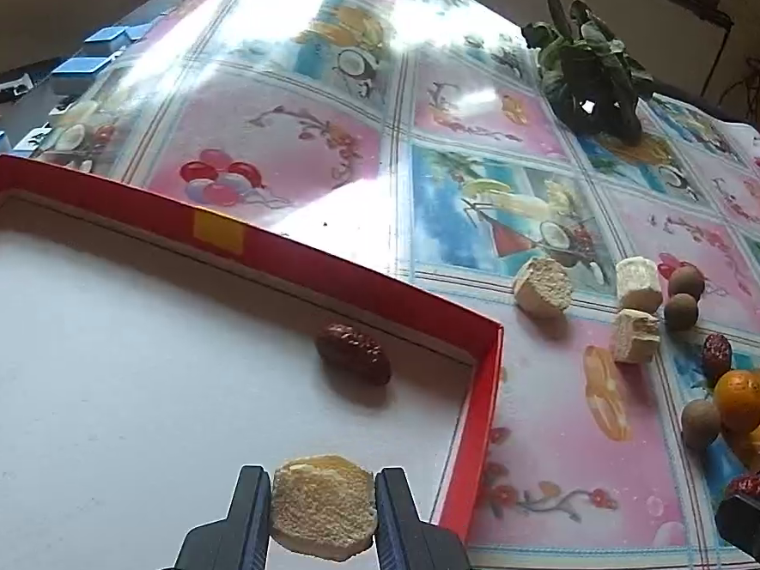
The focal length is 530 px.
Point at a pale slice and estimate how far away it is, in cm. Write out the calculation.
Location: (323, 494)
Edge pixels: (324, 455), (324, 557)
Span in the image = 557 - 455 = 102 px
Physical span ≈ 2.4 cm
Distance = focal length * physical span / span in the image = 530 * 2.4 / 102 = 12.5 cm
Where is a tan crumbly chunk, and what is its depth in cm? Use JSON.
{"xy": [542, 289], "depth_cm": 24.2}
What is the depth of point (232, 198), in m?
0.279
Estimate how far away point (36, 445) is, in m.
0.172
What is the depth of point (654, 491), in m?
0.196
